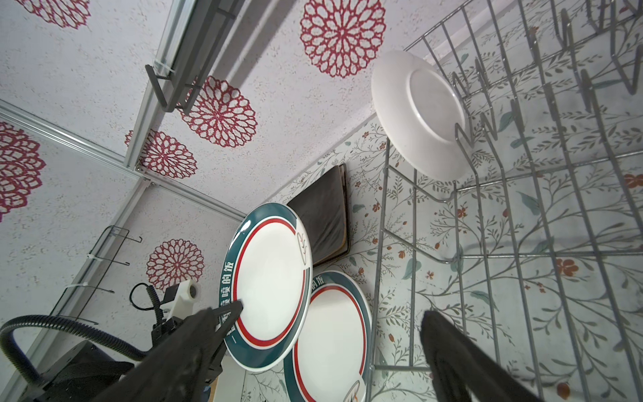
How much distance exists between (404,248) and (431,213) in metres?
0.06

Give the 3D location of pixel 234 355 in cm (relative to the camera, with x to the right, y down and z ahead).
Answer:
(-11.1, 19.6, 29.4)

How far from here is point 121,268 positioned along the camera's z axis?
659 millimetres

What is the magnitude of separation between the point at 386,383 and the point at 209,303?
698mm

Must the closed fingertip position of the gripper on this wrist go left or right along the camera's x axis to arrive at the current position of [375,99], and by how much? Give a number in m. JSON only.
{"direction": "right", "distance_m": 0.064}

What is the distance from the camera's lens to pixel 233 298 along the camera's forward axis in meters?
0.35

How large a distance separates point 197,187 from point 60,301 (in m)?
0.44

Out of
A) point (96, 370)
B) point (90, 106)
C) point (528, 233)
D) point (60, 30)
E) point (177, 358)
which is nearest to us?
point (177, 358)

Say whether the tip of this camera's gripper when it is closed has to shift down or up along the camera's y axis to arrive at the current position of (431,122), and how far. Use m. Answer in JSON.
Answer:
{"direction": "up", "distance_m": 0.130}

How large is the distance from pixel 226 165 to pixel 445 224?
2.226 ft

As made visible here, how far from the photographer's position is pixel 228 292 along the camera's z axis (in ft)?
1.16

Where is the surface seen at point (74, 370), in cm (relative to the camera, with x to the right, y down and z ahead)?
(-27.5, 18.3, 25.1)

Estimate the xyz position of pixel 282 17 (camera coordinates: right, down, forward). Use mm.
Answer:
(-72, -329, 441)

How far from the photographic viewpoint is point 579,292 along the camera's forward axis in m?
0.19

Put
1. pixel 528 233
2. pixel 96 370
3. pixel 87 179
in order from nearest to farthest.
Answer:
pixel 528 233
pixel 96 370
pixel 87 179

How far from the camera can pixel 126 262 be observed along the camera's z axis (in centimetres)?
67.2

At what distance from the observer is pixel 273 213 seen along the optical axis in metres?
0.33

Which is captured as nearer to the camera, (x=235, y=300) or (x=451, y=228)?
(x=451, y=228)

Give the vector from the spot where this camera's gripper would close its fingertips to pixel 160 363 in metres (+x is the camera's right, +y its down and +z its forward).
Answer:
(-0.045, -0.004, -0.029)

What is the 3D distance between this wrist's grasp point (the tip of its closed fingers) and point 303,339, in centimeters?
37.4

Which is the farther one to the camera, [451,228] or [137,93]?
[137,93]

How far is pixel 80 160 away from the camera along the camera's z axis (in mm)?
684

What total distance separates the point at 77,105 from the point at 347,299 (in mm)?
833

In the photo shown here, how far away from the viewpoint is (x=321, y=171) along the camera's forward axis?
617 millimetres

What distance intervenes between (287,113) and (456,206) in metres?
0.46

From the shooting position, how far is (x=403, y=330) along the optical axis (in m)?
0.29
